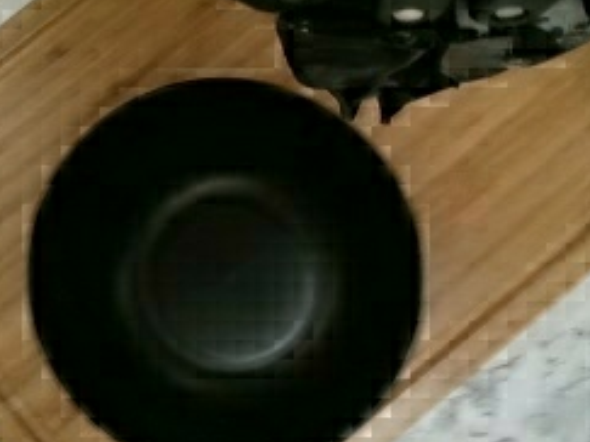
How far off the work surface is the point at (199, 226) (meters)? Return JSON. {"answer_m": 0.025}
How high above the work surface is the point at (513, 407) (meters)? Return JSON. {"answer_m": 0.000}
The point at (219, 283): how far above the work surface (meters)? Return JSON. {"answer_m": 0.024}
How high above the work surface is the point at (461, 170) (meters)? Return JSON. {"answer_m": 0.016}
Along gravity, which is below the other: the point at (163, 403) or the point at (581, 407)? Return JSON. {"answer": "point at (581, 407)"}
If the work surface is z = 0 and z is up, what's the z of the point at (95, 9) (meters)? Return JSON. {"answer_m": 0.016}
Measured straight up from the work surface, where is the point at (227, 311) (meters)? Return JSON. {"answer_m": 0.024}
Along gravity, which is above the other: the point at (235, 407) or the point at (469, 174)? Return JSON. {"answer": "point at (235, 407)"}
